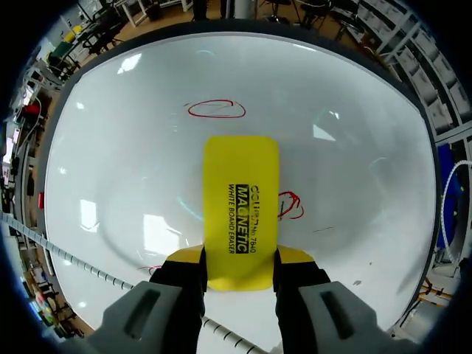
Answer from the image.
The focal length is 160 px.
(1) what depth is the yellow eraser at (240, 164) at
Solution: 87 mm
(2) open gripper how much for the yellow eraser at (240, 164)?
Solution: 42 mm
